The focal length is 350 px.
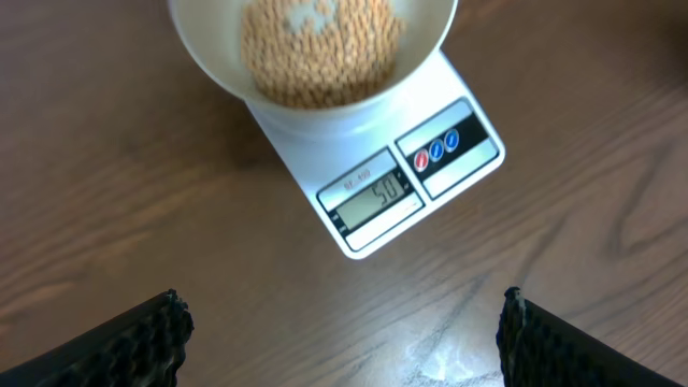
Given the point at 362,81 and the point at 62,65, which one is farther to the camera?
the point at 62,65

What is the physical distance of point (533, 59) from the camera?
0.30m

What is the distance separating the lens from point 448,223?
0.931 ft

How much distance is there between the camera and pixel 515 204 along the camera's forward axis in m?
0.28

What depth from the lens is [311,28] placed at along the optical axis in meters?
0.26

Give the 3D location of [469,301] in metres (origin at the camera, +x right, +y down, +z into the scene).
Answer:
(0.098, 0.086, 0.277)

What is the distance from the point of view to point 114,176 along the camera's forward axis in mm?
289

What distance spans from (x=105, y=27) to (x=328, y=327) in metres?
0.32

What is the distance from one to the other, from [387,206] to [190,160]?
16.7 centimetres

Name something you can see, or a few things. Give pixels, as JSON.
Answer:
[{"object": "bowl", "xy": [321, 102]}]

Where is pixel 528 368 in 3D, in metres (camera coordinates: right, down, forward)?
(0.046, 0.044, 0.087)

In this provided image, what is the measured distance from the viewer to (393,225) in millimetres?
268

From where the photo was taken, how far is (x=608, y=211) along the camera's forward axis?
28.5cm

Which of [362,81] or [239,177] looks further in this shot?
[239,177]

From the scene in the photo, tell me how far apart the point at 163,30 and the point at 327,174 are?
0.20 m

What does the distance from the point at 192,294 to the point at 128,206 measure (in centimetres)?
9.0

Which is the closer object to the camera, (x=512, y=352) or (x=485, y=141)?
(x=512, y=352)

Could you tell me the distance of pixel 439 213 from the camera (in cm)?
28.5
